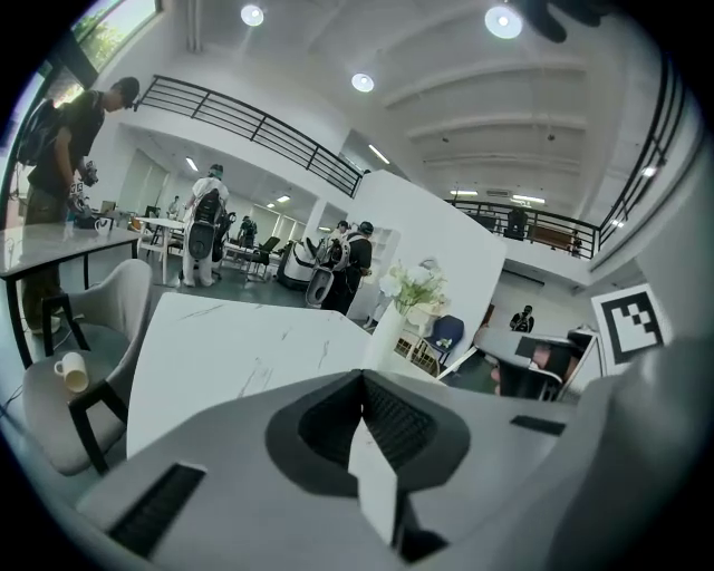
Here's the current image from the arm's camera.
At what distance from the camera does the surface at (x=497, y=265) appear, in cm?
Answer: It's 187 centimetres away.
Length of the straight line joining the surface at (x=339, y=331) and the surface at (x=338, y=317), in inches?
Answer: My estimate is 6 inches.
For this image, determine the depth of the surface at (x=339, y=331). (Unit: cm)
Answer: Roughly 60 centimetres from the viewpoint.
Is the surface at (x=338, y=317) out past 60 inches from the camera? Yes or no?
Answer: no
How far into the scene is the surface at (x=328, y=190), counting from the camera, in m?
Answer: 3.82 metres or so.
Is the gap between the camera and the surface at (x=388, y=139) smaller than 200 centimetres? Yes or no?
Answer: no
